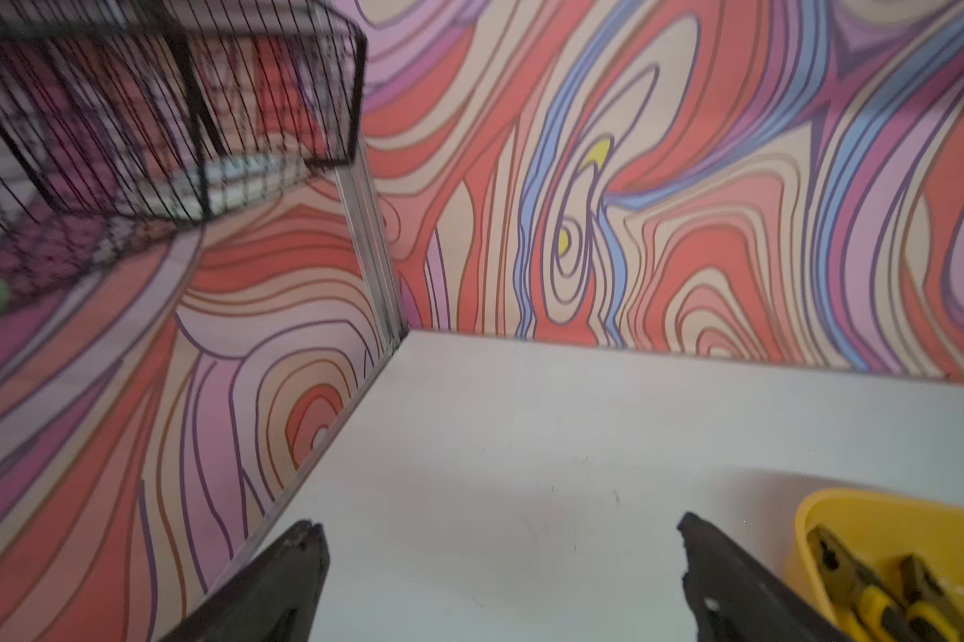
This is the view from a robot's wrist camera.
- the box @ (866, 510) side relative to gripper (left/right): right
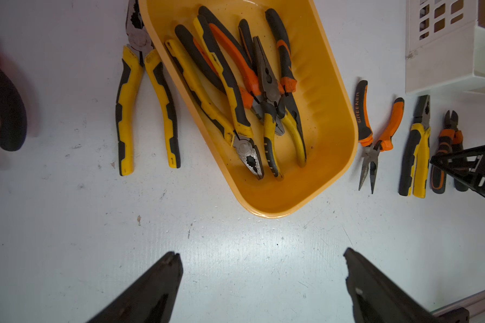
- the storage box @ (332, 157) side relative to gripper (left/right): right
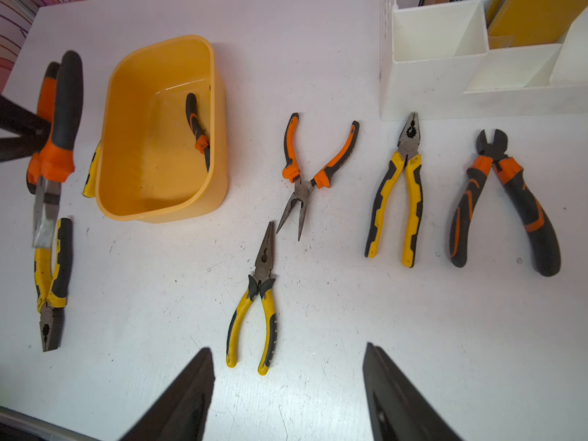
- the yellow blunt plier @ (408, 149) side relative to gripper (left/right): right
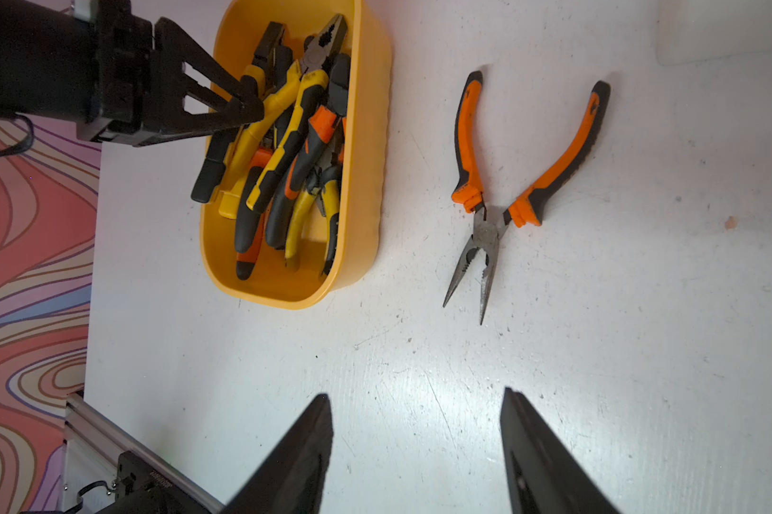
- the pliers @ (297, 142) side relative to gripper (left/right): left
